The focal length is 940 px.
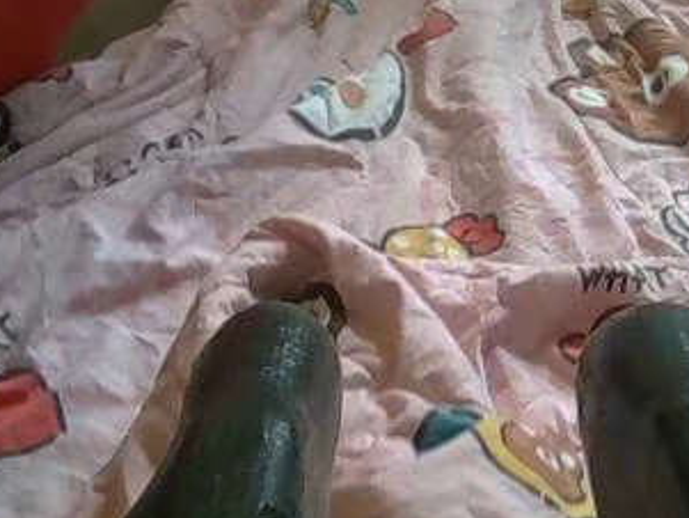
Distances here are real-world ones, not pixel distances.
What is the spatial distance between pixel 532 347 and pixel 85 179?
0.378 m

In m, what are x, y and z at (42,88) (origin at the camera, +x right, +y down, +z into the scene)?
(-0.267, -0.149, 0.834)

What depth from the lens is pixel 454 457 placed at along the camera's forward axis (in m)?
0.373

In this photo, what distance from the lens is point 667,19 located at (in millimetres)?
987

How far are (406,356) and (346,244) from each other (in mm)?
82

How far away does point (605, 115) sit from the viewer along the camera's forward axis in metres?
0.843

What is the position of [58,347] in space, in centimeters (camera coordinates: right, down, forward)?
(-17.9, 5.6, 58.2)

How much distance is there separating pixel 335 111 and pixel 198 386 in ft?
2.342

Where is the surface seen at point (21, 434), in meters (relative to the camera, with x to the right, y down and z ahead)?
(-0.186, 0.102, 0.535)

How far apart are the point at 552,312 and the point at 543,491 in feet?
0.650

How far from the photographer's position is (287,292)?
1.691ft

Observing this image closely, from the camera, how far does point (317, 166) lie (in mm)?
746

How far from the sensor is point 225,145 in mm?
715

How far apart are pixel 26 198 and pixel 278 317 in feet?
2.164

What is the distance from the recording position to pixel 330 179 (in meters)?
0.742

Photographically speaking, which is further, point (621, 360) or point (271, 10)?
point (271, 10)

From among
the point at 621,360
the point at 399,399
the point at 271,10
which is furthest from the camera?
the point at 271,10

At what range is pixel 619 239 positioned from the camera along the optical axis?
681 mm

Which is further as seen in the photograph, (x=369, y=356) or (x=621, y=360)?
(x=369, y=356)

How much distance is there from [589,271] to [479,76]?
327 millimetres

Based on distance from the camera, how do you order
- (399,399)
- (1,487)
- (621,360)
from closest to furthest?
(621,360) → (399,399) → (1,487)

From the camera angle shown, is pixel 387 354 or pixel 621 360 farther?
pixel 387 354

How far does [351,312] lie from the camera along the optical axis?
0.489 meters
